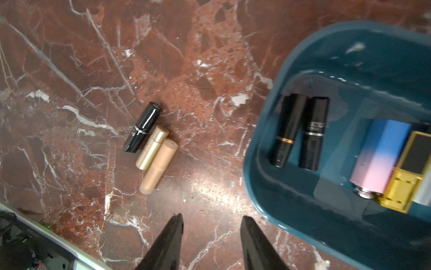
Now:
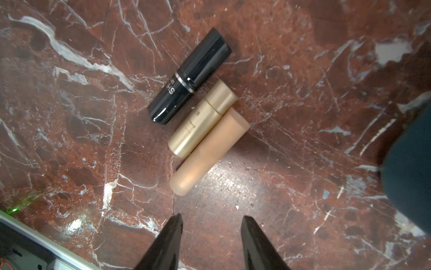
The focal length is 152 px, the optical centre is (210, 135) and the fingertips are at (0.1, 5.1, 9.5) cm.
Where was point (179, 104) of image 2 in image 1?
[139, 140]
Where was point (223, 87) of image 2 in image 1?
[157, 129]
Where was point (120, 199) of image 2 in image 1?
[115, 205]
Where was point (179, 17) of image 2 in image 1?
[137, 97]
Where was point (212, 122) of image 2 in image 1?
[156, 148]
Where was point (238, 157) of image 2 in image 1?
[178, 166]
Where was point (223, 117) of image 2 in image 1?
[162, 144]
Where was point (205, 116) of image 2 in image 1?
[152, 146]
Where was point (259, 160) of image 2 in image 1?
[190, 167]
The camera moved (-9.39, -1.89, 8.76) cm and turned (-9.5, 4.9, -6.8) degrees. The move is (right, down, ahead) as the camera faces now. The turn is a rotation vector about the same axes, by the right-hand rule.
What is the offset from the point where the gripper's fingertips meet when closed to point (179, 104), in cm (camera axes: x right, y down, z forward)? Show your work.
In image 1: (139, 140)
Lens distortion: small
Corrected for the turn = (139, 140) rotated by (9.5, -4.9, 6.8) degrees = (123, 105)
Parallax in x = 123 - 179 = -56 px
Pixels from centre = 123 - 210 = -87 px
Depth = (focal length * move right - pixels from centre * move ahead) / parallax = (152 * (-9.39) - (-87) * 8.76) / (-56) = (-1427.28 - (-762.12)) / (-56) = -665.16 / (-56) = 11.9 cm
Right of the camera ~ -2.5 cm
Down from the camera ~ -2.2 cm
Offset = (right, down, depth) - fingertips = (-2.5, -2.2, 11.9) - (0.1, 5.1, 9.5) = (-2.6, -7.3, 2.4) cm
Between the fingers? no
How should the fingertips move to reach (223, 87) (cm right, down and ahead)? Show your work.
In image 1: (157, 129)
Lens distortion: small
Corrected for the turn = (157, 129) rotated by (9.5, -4.9, 6.8) degrees = (143, 95)
Parallax in x = 143 - 223 = -80 px
Pixels from centre = 143 - 210 = -67 px
Depth = (focal length * move right - pixels from centre * move ahead) / parallax = (152 * (-9.39) - (-67) * 8.76) / (-80) = (-1427.28 - (-586.92)) / (-80) = -840.36 / (-80) = 10.5 cm
Right of the camera ~ 0.9 cm
Down from the camera ~ -3.1 cm
Offset = (right, down, depth) - fingertips = (0.9, -3.1, 10.5) - (0.1, 5.1, 9.5) = (0.8, -8.2, 1.0) cm
Between the fingers? no
